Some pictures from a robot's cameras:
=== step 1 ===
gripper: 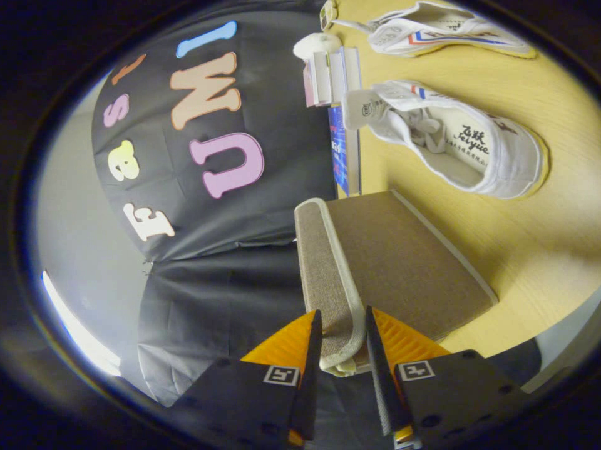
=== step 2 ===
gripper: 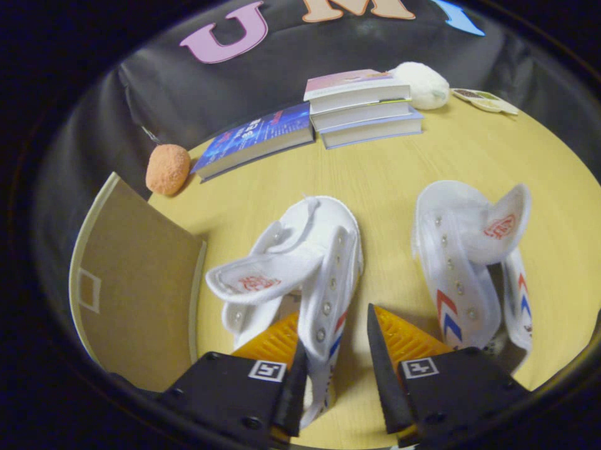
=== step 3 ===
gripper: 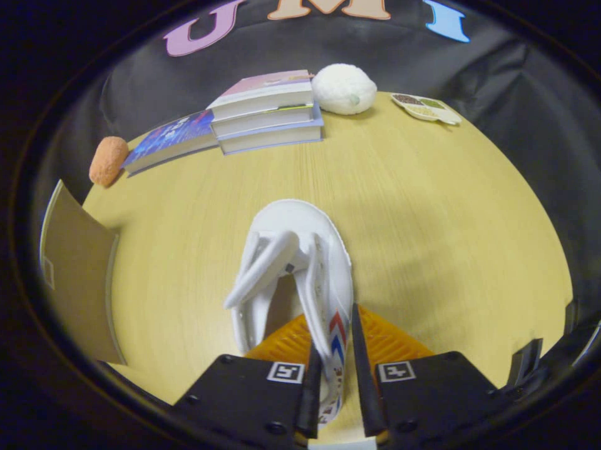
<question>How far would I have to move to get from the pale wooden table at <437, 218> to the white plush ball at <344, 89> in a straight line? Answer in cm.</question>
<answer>Estimated: 31.1cm.</answer>
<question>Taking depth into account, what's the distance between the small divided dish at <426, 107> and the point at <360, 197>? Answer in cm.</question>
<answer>40.7cm</answer>
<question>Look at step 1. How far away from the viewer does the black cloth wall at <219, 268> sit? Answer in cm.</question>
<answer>Somewhere near 106.8cm.</answer>
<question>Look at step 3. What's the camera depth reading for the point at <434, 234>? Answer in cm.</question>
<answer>I'd estimate 19.7cm.</answer>
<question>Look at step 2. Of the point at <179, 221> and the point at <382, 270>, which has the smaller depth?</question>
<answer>the point at <382, 270></answer>
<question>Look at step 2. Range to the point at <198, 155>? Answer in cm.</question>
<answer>That's 57.6cm.</answer>
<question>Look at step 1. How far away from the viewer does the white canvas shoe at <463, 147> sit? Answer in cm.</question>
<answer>The white canvas shoe at <463, 147> sits about 13.5cm away.</answer>
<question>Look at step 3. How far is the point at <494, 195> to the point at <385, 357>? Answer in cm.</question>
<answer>I get 33.4cm.</answer>
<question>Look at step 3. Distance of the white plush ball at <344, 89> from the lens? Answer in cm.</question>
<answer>Its depth is about 29.5cm.</answer>
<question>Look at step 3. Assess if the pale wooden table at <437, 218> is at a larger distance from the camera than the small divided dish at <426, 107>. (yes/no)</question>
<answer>No</answer>
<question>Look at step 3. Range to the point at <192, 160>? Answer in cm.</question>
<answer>That's 33.1cm.</answer>
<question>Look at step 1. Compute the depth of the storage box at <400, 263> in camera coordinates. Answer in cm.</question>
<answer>18.7cm, roughly.</answer>
